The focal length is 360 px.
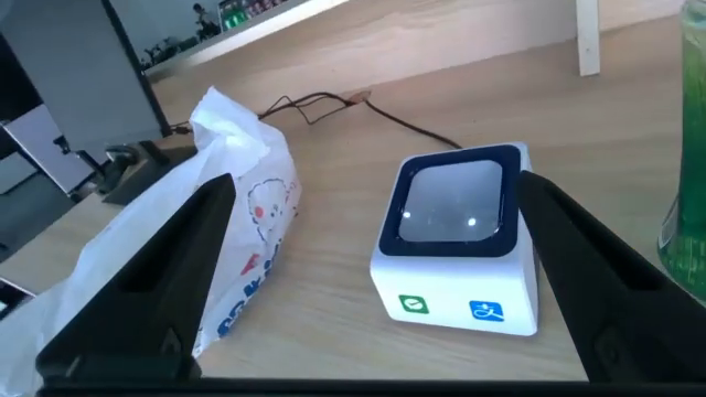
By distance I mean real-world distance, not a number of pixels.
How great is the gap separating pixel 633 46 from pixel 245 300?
1.506 feet

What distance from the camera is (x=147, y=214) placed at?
0.425 meters

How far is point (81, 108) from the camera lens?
0.690m

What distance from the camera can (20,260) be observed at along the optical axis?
0.726 meters

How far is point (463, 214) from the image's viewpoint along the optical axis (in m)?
0.216

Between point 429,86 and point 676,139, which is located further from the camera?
point 429,86

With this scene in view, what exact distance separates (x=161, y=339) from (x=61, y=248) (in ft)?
2.698

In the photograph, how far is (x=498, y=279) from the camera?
0.181 metres

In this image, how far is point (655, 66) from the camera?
1.105ft

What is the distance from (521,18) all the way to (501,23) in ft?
0.078

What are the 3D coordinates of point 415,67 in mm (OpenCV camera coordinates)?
(98, -203, 558)

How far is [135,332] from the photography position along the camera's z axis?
0.064 m

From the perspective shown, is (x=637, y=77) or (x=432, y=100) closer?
(x=637, y=77)

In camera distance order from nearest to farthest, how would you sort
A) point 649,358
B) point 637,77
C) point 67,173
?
point 649,358, point 637,77, point 67,173

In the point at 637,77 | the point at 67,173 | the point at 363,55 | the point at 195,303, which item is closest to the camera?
the point at 195,303

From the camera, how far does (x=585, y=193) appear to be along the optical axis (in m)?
0.267

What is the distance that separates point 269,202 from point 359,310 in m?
0.143

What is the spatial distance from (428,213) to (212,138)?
335 millimetres

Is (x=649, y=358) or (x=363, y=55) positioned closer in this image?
(x=649, y=358)

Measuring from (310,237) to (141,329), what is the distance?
305mm

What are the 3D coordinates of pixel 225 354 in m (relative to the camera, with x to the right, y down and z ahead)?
(-0.105, 0.130, 0.298)

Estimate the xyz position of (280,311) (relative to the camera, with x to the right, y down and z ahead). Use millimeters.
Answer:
(-61, 96, 307)

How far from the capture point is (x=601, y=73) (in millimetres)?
365
